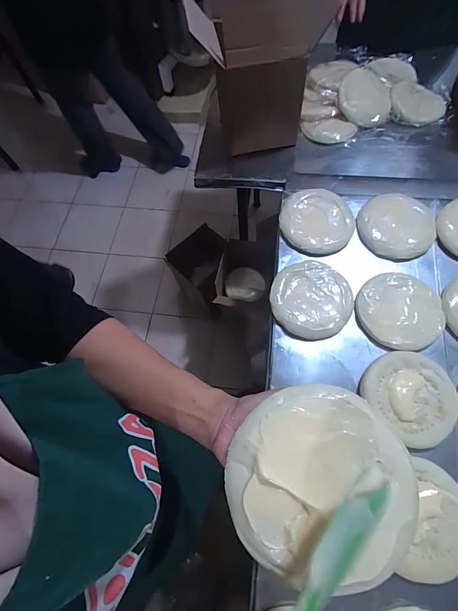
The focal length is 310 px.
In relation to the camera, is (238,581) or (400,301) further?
(238,581)

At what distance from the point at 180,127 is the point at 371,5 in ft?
4.641

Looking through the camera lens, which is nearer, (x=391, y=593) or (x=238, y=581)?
(x=391, y=593)

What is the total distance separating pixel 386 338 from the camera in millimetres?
514

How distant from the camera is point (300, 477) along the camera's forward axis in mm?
229

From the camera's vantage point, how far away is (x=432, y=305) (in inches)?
20.98

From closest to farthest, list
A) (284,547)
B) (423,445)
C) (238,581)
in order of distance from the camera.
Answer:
1. (284,547)
2. (423,445)
3. (238,581)

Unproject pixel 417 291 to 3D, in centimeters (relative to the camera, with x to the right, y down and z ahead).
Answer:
(34.9, -2.5, 55.0)

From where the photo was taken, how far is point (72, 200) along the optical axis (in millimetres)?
1844

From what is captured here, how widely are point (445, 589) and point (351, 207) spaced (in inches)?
25.14

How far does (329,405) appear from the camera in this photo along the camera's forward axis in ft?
0.840

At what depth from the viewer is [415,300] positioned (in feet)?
1.762

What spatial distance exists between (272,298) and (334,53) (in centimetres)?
85.0

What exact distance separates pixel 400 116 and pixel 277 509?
0.949m

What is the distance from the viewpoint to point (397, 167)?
759mm

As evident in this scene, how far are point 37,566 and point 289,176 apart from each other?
0.843 m

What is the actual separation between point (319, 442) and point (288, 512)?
57mm

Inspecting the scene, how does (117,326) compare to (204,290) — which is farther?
(204,290)

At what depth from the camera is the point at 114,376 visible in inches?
12.42

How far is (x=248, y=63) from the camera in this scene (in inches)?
25.86

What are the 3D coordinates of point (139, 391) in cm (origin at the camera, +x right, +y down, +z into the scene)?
(-8.8, 8.7, 30.6)

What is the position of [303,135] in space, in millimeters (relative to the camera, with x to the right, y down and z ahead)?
(203, -450, 837)

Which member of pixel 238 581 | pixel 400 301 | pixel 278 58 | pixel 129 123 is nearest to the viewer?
pixel 400 301
